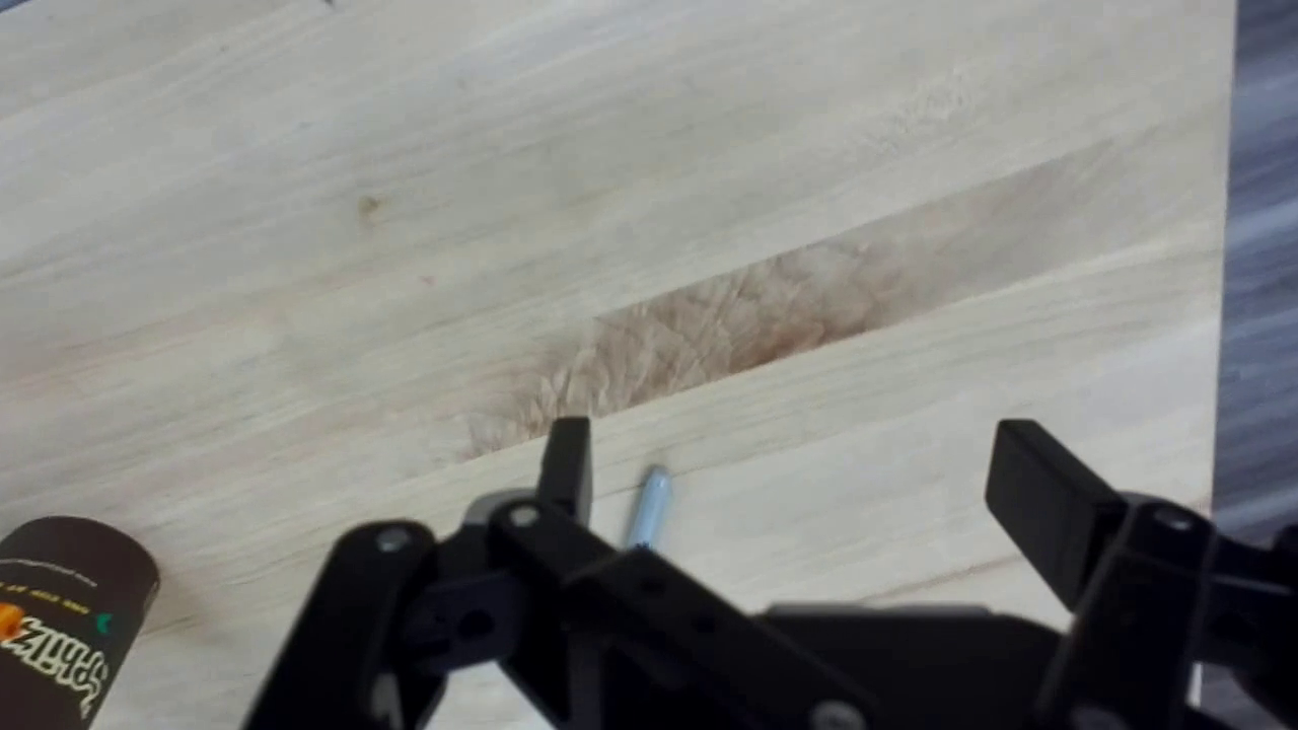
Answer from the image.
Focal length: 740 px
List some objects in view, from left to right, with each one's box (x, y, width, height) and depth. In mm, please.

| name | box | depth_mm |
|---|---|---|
| dark brown can | [0, 516, 158, 214] | 278 |
| light blue pen | [628, 466, 44, 83] | 309 |

